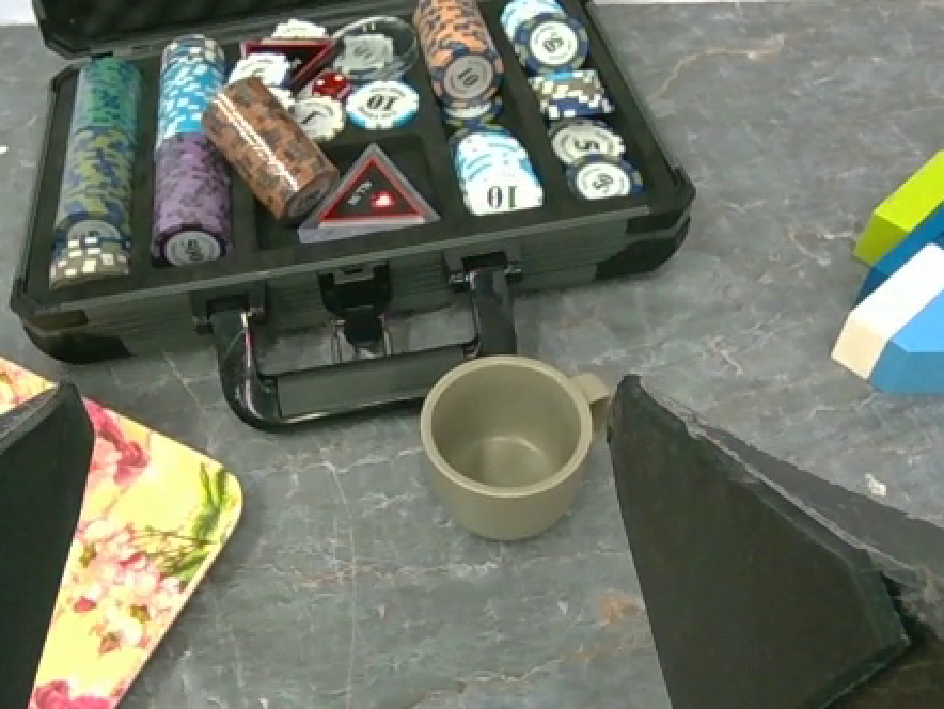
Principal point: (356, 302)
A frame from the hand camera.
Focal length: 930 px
The small beige cup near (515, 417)'s position minus the fingertip position, in camera axes x right, y down, z forward, units of metres: what is it?

(0.070, 0.033, 0.249)

